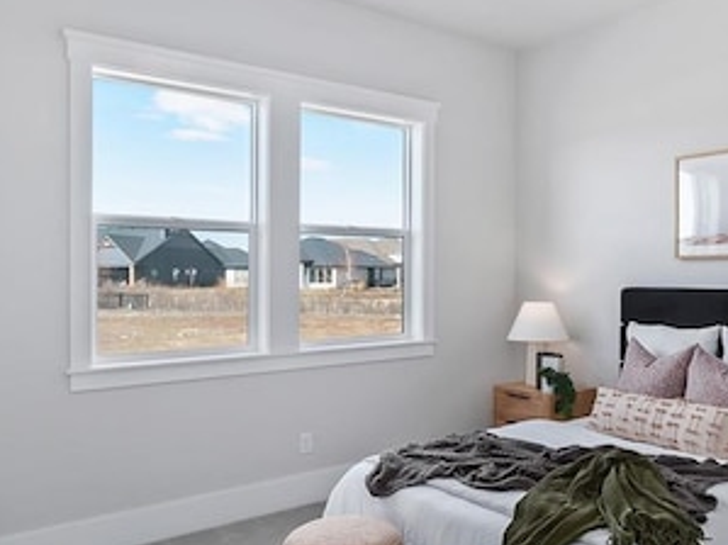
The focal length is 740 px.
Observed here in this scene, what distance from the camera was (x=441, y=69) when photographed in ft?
15.6

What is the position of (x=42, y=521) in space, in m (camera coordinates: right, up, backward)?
(-1.38, -1.10, -3.55)

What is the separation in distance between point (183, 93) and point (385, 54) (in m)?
1.25

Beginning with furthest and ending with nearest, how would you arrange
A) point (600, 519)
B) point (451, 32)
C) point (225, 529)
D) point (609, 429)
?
1. point (451, 32)
2. point (225, 529)
3. point (609, 429)
4. point (600, 519)

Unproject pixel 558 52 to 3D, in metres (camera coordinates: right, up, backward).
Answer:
(1.30, 1.46, -4.77)

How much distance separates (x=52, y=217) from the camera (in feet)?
11.8

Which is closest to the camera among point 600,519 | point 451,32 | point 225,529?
point 600,519

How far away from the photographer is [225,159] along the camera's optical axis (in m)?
4.11

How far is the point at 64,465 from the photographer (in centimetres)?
361

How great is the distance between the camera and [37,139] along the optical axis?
3555 mm

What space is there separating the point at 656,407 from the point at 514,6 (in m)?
2.47

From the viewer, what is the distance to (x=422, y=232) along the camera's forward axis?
4705 millimetres

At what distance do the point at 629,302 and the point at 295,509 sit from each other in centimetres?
219

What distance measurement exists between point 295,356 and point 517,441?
158 cm

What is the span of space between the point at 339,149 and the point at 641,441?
2.44 metres

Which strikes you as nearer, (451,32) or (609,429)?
(609,429)

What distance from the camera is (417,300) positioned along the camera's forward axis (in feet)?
15.5

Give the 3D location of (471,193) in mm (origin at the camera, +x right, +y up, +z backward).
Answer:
(733, 529, -4906)

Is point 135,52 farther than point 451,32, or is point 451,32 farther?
point 451,32

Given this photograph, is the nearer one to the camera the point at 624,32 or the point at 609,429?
the point at 609,429

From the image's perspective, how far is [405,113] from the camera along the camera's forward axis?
181 inches

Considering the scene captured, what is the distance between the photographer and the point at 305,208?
172 inches

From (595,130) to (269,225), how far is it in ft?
6.80
